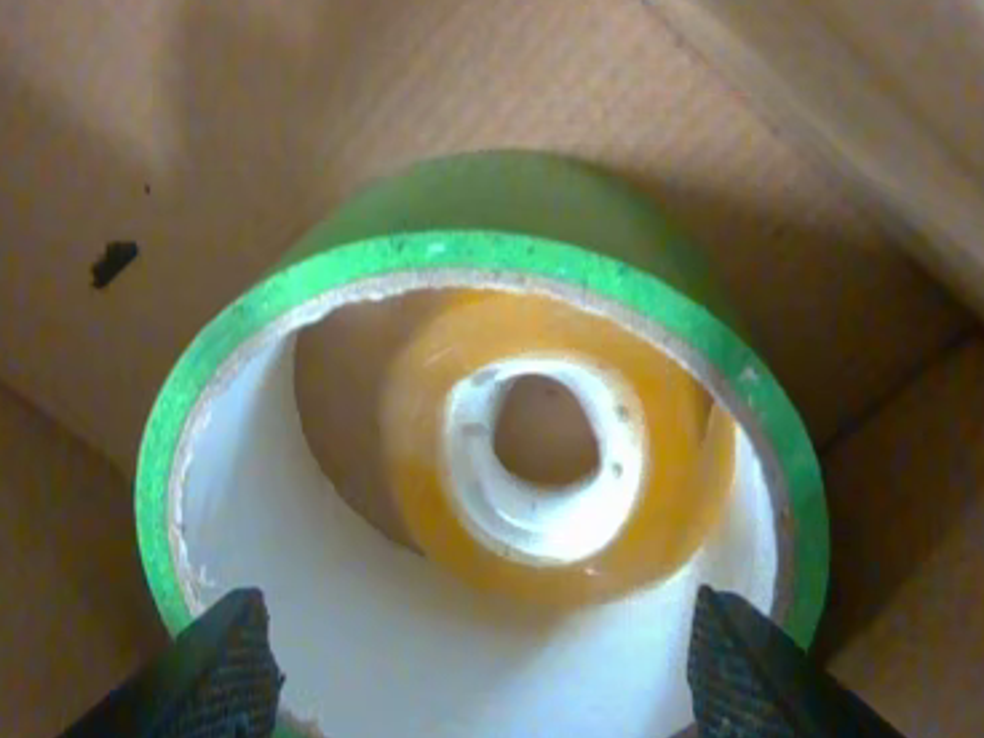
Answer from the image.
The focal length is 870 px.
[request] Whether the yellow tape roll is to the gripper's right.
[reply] yes
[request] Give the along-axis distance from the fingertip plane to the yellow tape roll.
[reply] Only counting the approach direction, the yellow tape roll is forward of the fingertip plane by 2 inches.
